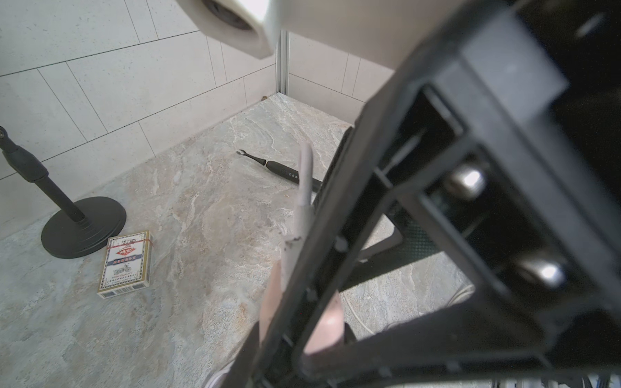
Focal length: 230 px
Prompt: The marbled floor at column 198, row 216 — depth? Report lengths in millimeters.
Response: The marbled floor at column 198, row 216 sits about 413 millimeters away.

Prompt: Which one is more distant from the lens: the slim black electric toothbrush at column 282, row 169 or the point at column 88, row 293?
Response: I think the slim black electric toothbrush at column 282, row 169.

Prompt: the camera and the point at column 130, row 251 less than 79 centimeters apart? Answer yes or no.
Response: Yes.

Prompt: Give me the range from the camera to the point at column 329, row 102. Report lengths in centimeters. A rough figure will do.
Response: Roughly 72 centimeters from the viewpoint.

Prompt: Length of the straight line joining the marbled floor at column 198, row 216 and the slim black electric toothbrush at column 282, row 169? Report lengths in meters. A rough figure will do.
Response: Best guess: 0.19 meters.

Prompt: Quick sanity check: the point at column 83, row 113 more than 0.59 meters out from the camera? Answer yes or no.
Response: No.

